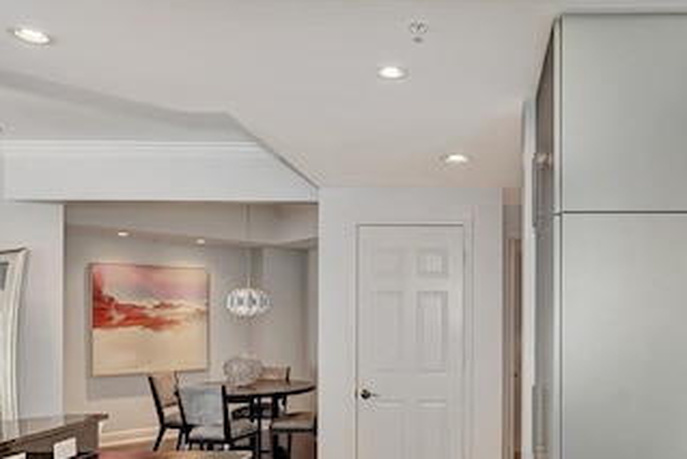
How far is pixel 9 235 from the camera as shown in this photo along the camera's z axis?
4.89 metres

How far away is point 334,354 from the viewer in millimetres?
4445

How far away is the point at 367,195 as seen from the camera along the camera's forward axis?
4.54 metres

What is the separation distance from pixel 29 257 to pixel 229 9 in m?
3.48

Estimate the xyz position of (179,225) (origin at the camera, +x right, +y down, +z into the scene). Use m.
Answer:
(-1.68, 0.01, 7.21)

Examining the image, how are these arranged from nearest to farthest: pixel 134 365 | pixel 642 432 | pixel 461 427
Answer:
pixel 642 432 < pixel 461 427 < pixel 134 365

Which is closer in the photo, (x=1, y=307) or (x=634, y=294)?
(x=634, y=294)

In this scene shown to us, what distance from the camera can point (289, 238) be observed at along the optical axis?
25.9 ft

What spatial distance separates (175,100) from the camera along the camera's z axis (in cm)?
300

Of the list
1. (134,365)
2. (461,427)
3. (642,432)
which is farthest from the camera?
(134,365)

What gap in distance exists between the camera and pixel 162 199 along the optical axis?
4.69m

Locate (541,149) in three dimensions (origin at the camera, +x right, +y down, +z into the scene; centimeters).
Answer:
(76, -30, 225)

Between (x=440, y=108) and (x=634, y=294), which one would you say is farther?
(x=440, y=108)

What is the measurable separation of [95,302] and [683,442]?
22.8ft

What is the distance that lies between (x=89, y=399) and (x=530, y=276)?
6301 millimetres

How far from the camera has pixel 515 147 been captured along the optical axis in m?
3.31

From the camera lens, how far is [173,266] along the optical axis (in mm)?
7992

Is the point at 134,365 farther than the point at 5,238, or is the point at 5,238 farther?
the point at 134,365

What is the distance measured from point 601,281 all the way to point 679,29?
0.81 meters

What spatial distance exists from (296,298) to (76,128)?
477cm

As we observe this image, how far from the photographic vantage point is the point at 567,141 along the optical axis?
1.81 meters

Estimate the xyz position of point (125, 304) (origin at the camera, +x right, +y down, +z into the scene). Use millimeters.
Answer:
(-2403, 936, 7632)

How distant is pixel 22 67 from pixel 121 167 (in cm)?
198
